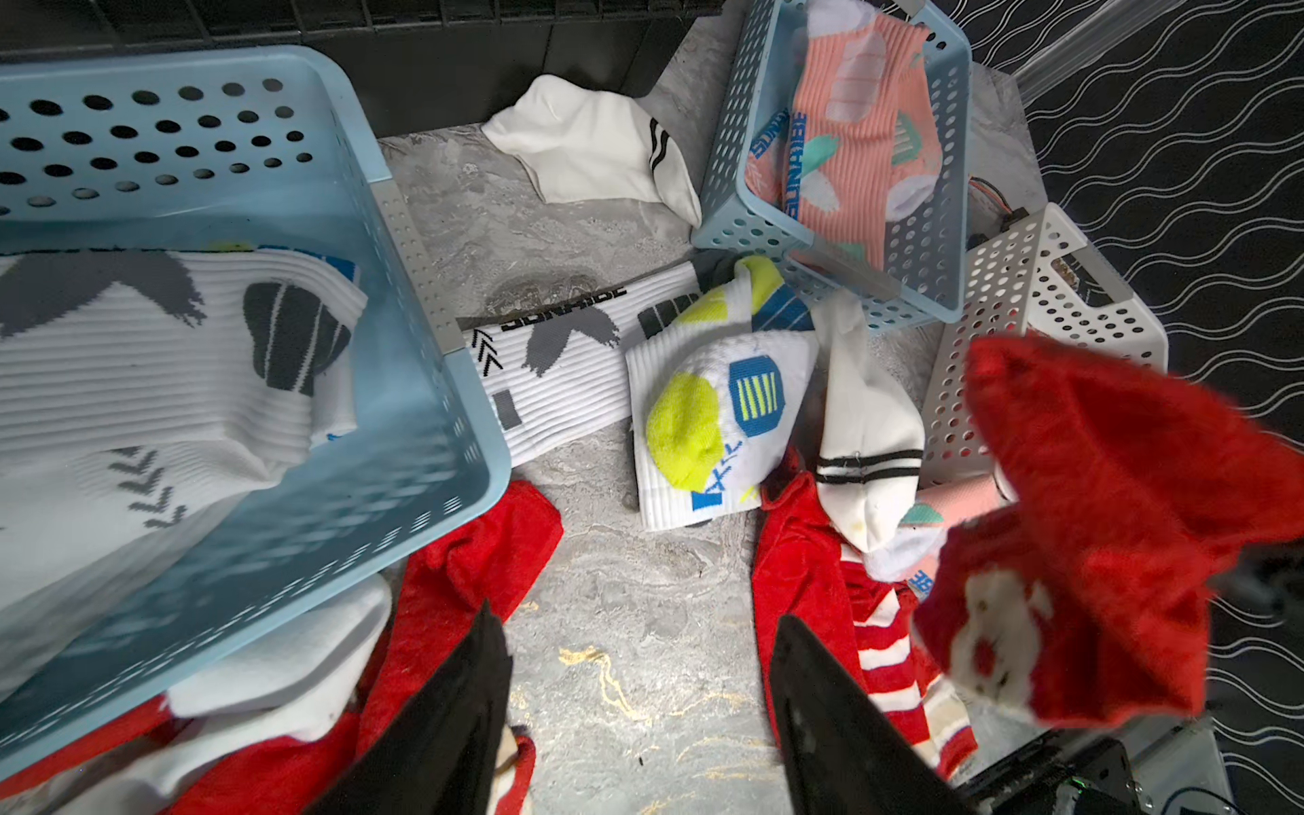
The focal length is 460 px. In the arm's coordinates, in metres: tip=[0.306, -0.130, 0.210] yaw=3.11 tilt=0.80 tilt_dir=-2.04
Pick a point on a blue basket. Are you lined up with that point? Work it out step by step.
Blue basket: at (409, 477)
Going straight down, the gripper lands at: (515, 559)
Offset right in the image ≈ -0.058 m
Offset up in the image ≈ 0.042 m
Image right, in the arm's axes = (cos(yaw), sin(yaw)) = (cos(3.11), sin(3.11)) = (-1.000, 0.032)
Image up, in the arm's axes = (-sin(yaw), cos(yaw)) = (-0.032, -1.000)
Move = offset right × image right + offset up × image up = -0.058 × (-1.000, 0.032) + 0.042 × (-0.032, -1.000) = (0.057, -0.044) m
Target = tip + move = (0.306, -0.130) + (0.057, -0.044) = (0.363, -0.174) m
Length of the move = √(0.057² + (-0.044)²) = 0.072 m
Lined up (within 0.02 m)? 0.072 ≥ 0.02, so no
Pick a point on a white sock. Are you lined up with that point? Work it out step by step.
White sock: at (591, 145)
Going straight down, the gripper lands at: (515, 559)
Offset right in the image ≈ 0.039 m
Offset up in the image ≈ 0.268 m
Image right, in the arm's axes = (cos(yaw), sin(yaw)) = (cos(3.11), sin(3.11)) = (-1.000, 0.032)
Image up, in the arm's axes = (-sin(yaw), cos(yaw)) = (-0.032, -1.000)
Move = offset right × image right + offset up × image up = 0.039 × (-1.000, 0.032) + 0.268 × (-0.032, -1.000) = (-0.048, -0.267) m
Target = tip + move = (0.306, -0.130) + (-0.048, -0.267) = (0.258, -0.397) m
Length of the move = √((-0.048)² + (-0.267)²) = 0.271 m
Lined up (within 0.02 m)? 0.271 ≥ 0.02, so no
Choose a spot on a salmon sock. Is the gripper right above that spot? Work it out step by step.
Salmon sock: at (862, 52)
Going straight down, the gripper lands at: (515, 559)
Offset right in the image ≈ 0.232 m
Offset up in the image ≈ 0.350 m
Image right, in the arm's axes = (cos(yaw), sin(yaw)) = (cos(3.11), sin(3.11)) = (-1.000, 0.032)
Image up, in the arm's axes = (-sin(yaw), cos(yaw)) = (-0.032, -1.000)
Move = offset right × image right + offset up × image up = 0.232 × (-1.000, 0.032) + 0.350 × (-0.032, -1.000) = (-0.243, -0.343) m
Target = tip + move = (0.306, -0.130) + (-0.243, -0.343) = (0.063, -0.473) m
Length of the move = √((-0.243)² + (-0.343)²) = 0.420 m
Lined up (within 0.02 m)? 0.420 ≥ 0.02, so no
